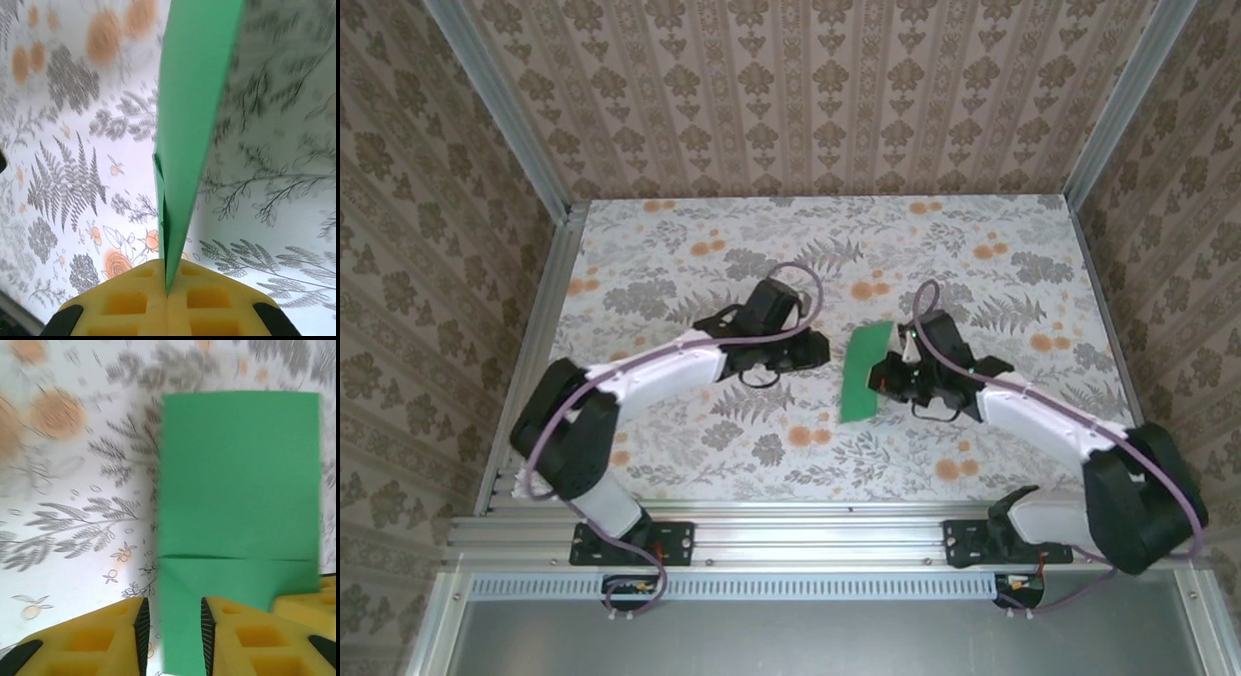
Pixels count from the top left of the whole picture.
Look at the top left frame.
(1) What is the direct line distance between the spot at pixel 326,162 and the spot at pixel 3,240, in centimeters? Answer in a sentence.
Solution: The direct distance between the spot at pixel 326,162 and the spot at pixel 3,240 works out to 43.8 centimeters.
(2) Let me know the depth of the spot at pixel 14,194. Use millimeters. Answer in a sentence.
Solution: The spot at pixel 14,194 appears at a camera distance of 359 millimeters.
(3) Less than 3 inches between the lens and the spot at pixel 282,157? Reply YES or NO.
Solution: NO
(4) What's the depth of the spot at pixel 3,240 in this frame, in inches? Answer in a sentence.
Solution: Measured from the camera, the spot at pixel 3,240 is 15.9 inches away.
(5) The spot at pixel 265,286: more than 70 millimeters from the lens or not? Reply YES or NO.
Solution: YES
